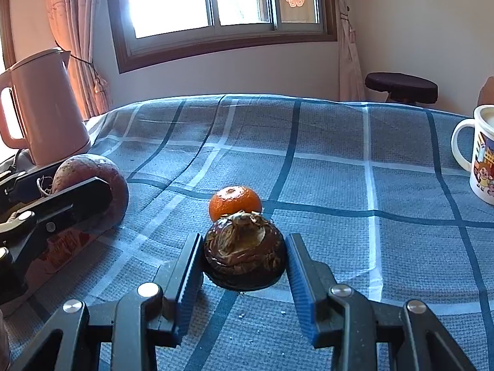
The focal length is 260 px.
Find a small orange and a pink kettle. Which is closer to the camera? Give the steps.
Small orange: pixel (235, 203), depth ≈ 22.3 cm
Pink kettle: pixel (40, 105), depth ≈ 37.3 cm
Depths: 22.3 < 37.3
Closer to the camera: small orange
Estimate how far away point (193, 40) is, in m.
1.316
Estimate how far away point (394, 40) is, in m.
1.814
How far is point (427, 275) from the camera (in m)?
0.158
